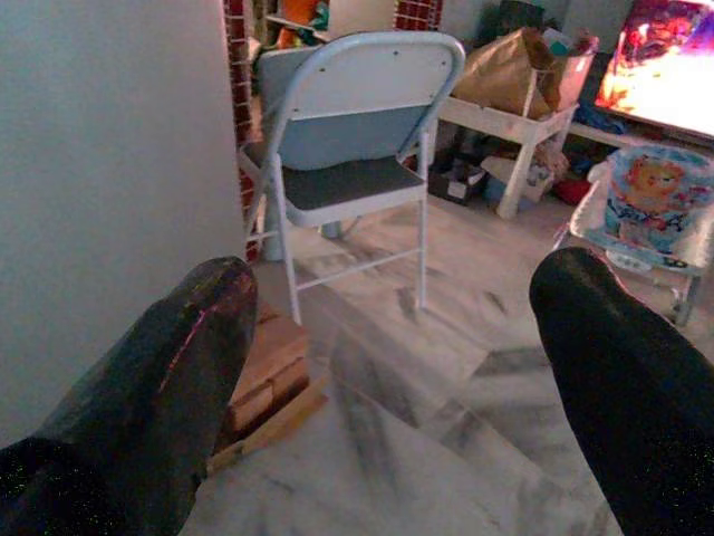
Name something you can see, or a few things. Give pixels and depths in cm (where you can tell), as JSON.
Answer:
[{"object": "bright screen", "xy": [671, 55]}, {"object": "brown bag", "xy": [514, 77]}, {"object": "white folding chair", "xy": [357, 124], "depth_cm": 97.6}]

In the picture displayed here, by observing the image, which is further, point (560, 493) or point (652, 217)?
point (652, 217)

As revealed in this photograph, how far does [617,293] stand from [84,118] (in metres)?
0.57

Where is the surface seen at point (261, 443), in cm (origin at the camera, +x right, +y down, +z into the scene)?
(-18.9, 35.6, 89.5)

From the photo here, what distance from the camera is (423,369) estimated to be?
1.11 m

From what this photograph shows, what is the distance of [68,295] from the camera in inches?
21.90

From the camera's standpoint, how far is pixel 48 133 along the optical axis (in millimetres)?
472

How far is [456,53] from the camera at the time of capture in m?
0.91

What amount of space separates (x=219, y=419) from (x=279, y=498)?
86.9cm

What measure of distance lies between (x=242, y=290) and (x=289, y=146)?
885mm

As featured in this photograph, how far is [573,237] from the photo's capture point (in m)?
1.41

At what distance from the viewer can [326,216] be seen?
96.6 centimetres

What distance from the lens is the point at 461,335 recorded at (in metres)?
1.22

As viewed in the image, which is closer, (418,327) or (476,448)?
(476,448)

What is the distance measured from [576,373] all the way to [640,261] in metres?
1.43

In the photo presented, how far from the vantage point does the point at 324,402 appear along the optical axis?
3.294 feet

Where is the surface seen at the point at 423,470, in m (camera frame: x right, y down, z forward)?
(0.135, 0.414, 0.904)

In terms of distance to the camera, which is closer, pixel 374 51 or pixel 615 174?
pixel 374 51
